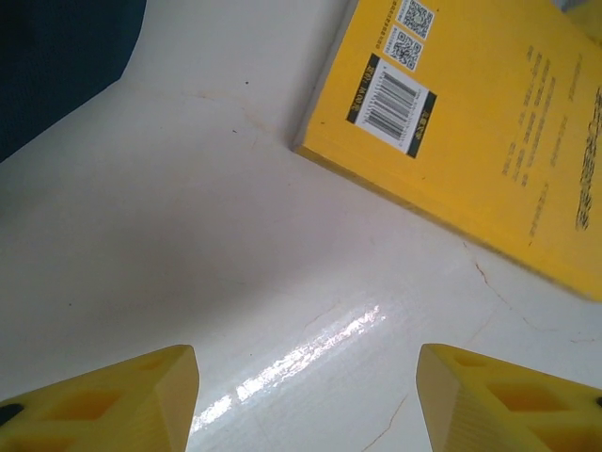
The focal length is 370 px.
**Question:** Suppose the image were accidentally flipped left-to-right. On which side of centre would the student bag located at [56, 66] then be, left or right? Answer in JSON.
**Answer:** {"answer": "right"}

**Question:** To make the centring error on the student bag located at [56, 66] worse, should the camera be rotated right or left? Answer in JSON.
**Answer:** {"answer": "right"}

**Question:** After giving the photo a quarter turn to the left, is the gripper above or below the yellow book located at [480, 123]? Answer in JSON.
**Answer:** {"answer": "below"}

